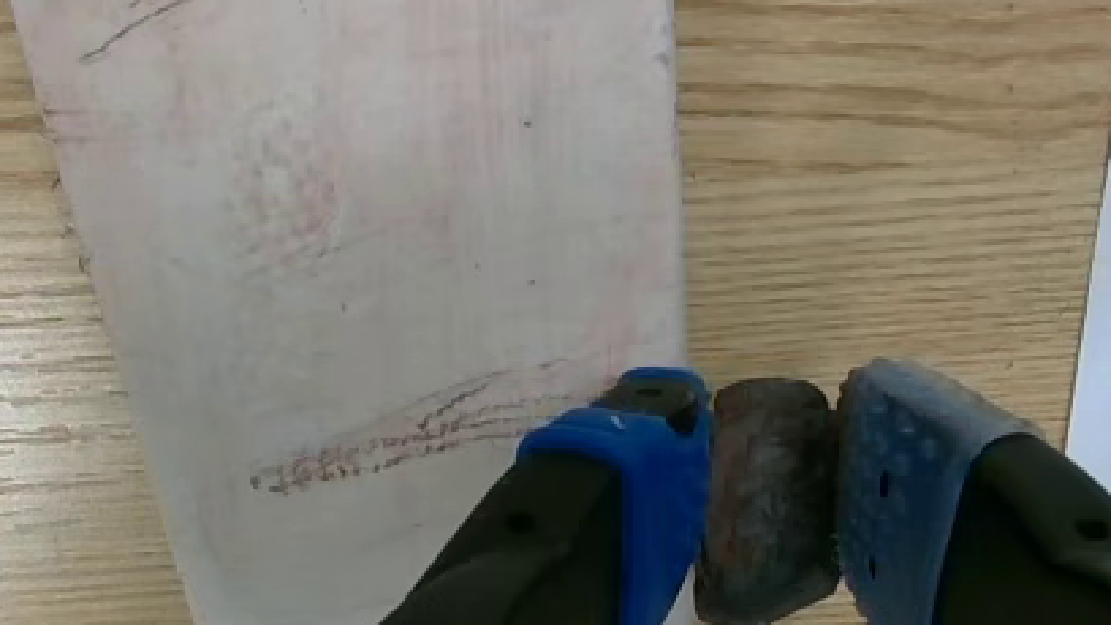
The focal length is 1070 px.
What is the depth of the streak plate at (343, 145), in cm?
10.1
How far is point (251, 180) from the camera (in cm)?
9.9
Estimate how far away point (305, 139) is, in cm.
9.7
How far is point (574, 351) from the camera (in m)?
0.110
